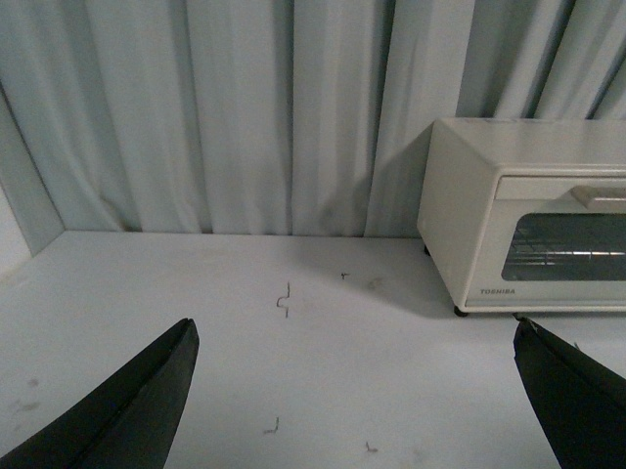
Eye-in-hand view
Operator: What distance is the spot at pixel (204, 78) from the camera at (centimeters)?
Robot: roughly 49cm
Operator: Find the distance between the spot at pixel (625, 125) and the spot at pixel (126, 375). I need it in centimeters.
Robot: roughly 65cm
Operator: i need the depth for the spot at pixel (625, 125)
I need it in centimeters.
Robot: roughly 51cm
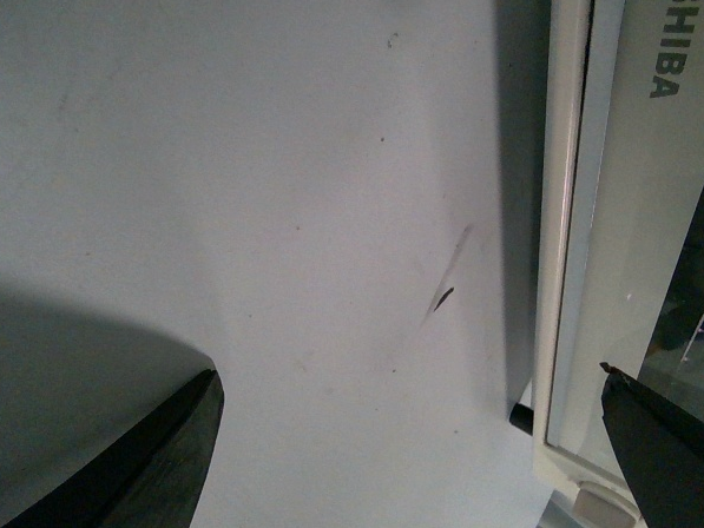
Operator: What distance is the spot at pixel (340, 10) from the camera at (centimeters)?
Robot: roughly 9cm
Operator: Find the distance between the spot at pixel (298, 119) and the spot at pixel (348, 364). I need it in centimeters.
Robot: roughly 7cm
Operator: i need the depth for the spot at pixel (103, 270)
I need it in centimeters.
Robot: roughly 7cm
